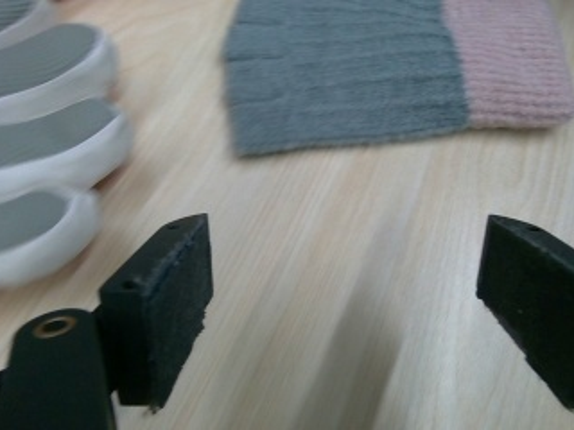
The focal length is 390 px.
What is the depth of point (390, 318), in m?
0.136
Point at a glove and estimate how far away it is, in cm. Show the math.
Position in the image: (363, 68)
Edge pixels: (225, 77), (571, 77)
Size in pixels = 571 - 225 = 346 px
Physical size ~ 15.1 cm
Depth = focal length * physical size / size in pixels = 390 * 15.1 / 346 = 17.0 cm
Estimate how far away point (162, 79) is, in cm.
17.0
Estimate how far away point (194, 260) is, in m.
0.085
